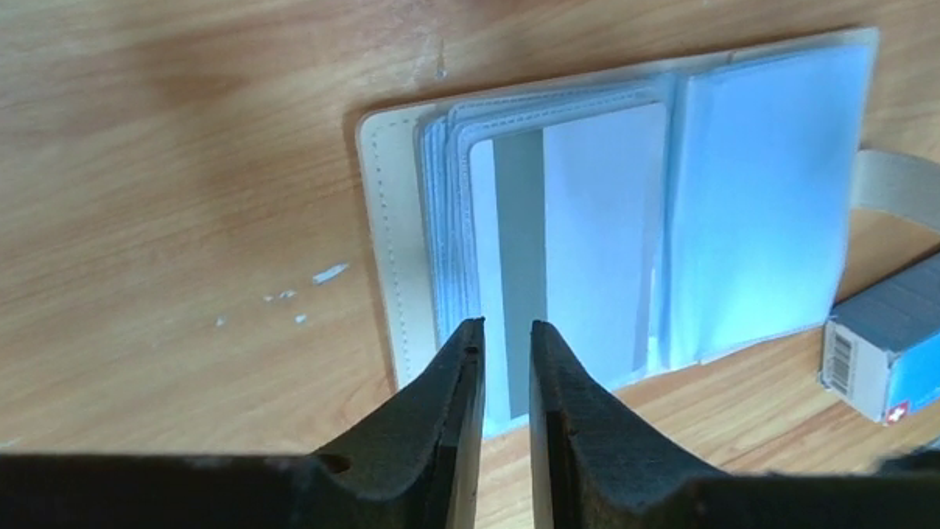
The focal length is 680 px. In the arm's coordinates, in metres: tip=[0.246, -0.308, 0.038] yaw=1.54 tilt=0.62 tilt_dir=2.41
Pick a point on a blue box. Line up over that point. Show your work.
Blue box: at (909, 339)
Where the gripper would land: (464, 285)
Gap right in the image ≈ 0.159 m
Gap up in the image ≈ -0.045 m
Image right, in the arm's axes = (cos(yaw), sin(yaw)) = (cos(1.54), sin(1.54)) = (0.031, 1.000)
Image up, in the arm's axes = (-sin(yaw), cos(yaw)) = (-1.000, 0.031)
Move = gap right · image right + gap up · image up = 0.159 · (0.031, 1.000) + (-0.045) · (-1.000, 0.031) = (0.050, 0.158) m
Target = tip + move = (0.246, -0.308) + (0.050, 0.158) = (0.296, -0.150) m
Length of the move = √(0.050² + 0.158²) = 0.166 m
Lined up before moving (within 0.02 m)? 0.166 ≥ 0.02, so no
